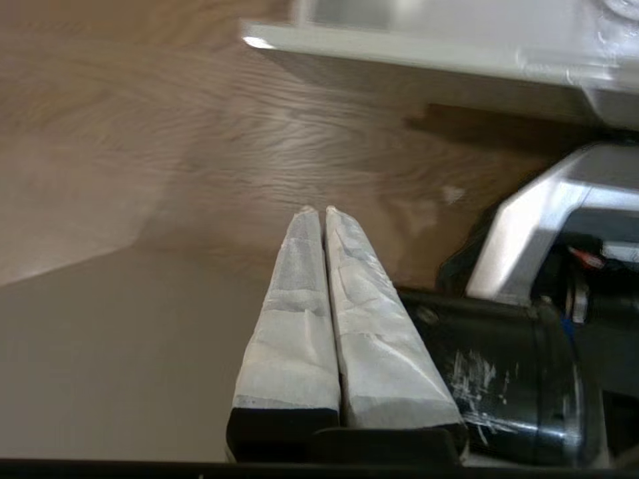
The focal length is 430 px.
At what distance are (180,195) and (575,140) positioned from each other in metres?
0.926

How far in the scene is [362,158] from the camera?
1012 mm

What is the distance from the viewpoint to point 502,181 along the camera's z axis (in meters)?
0.949

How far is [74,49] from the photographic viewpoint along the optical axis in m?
1.159

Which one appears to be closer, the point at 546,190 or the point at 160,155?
the point at 546,190

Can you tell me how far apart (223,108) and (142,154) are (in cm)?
28.0

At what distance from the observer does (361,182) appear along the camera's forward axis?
102.1 centimetres

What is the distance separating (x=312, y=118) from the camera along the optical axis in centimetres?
102.7

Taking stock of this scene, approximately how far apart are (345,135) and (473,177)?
11.70 inches

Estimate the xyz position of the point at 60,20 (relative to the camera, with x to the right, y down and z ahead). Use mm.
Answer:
(-722, -612, 1152)

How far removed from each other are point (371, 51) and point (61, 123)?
3.907 feet

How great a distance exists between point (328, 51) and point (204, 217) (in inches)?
33.78

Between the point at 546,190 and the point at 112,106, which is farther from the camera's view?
the point at 112,106

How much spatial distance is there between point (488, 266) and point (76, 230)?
3.794 ft

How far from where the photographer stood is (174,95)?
3.638ft

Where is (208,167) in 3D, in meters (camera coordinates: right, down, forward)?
(-0.293, -0.188, 1.122)

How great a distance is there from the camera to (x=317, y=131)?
1.030m

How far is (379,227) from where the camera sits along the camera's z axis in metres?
1.031

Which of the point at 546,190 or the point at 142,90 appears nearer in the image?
the point at 546,190

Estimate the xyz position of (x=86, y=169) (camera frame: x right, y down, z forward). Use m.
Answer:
(-0.688, -0.205, 1.222)

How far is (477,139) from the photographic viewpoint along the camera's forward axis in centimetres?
94.5
